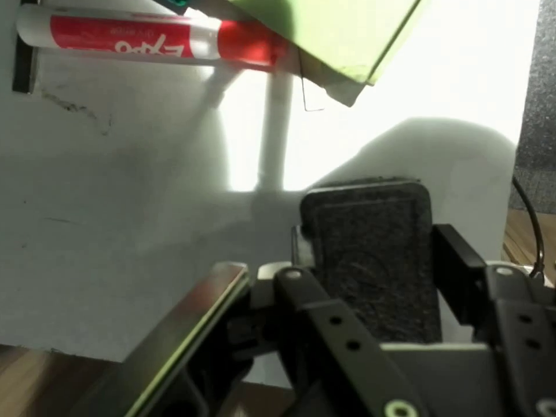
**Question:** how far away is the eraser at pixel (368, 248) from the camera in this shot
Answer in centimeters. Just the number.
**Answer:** 16.0

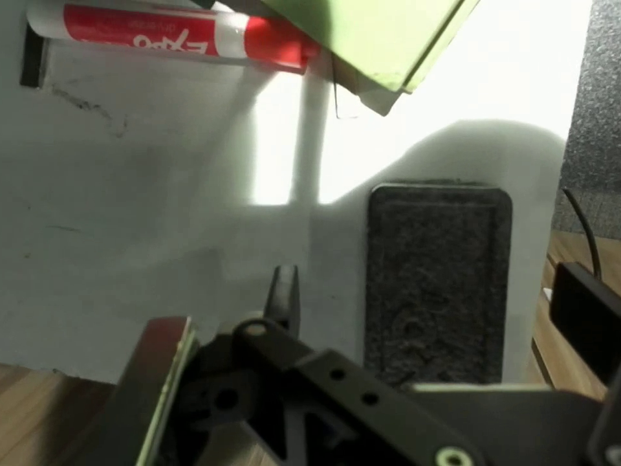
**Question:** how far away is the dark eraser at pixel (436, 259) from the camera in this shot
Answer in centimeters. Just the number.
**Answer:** 17.2

